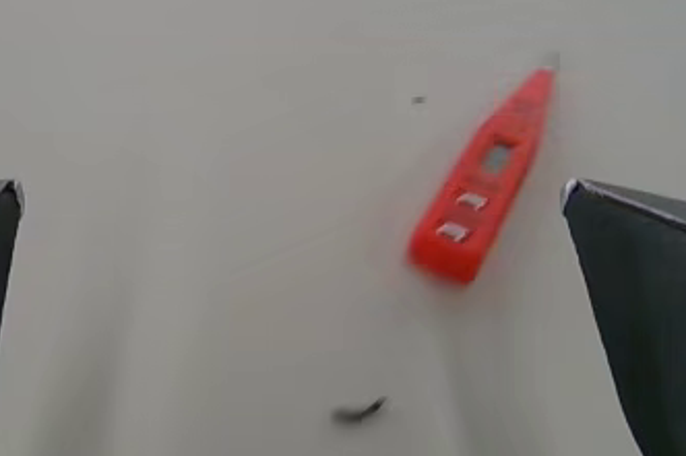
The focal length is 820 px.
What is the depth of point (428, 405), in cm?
15.8
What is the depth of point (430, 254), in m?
0.18
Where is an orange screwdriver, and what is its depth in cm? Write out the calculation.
Position in the image: (482, 180)
Edge pixels: (460, 155), (520, 189)
Size in pixels = √((520 − 460)² + (189 − 155)²) = 69 px
Physical size ≈ 1.6 cm
Depth = focal length × physical size / size in pixels = 820 × 1.6 / 69 = 19.0 cm
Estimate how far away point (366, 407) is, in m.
0.16
